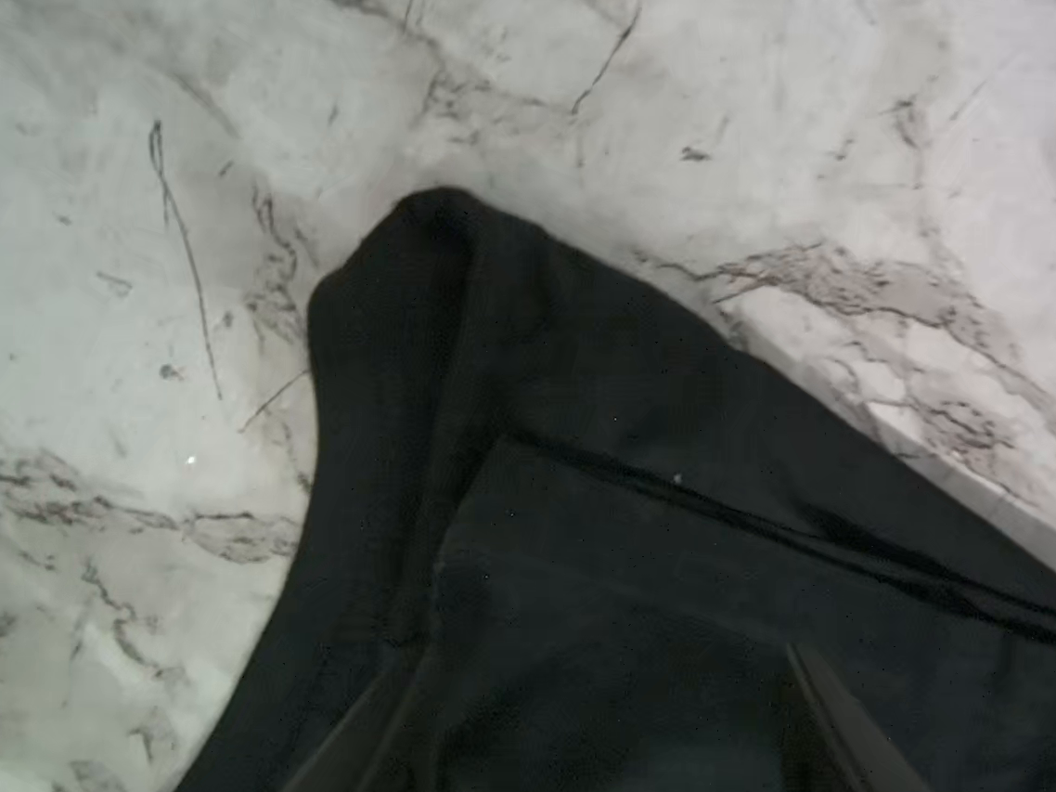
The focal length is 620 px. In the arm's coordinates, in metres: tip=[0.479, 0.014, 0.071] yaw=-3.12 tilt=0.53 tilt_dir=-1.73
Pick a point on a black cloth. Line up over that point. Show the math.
Black cloth: pixel (594, 514)
Where the gripper would land: (574, 556)
Error right in the image ~ 0.004 m
Error up in the image ~ 0.009 m
Image right, in the arm's axes = (cos(yaw), sin(yaw)) = (cos(-3.12), sin(-3.12)) = (-1.000, -0.022)
Image up, in the arm's axes = (-sin(yaw), cos(yaw)) = (0.022, -1.000)
Move = error right * image right + error up * image up = 0.004 * (-1.000, -0.022) + 0.009 * (0.022, -1.000) = (-0.004, -0.009) m
New position = tip + move = (0.479, 0.014) + (-0.004, -0.009) = (0.475, 0.005) m
Distance to move = sqrt((-0.004)**2 + (-0.009)**2) = 0.010 m
Lined up to begin with (within 0.02 m)? 0.010 < 0.02, so yes
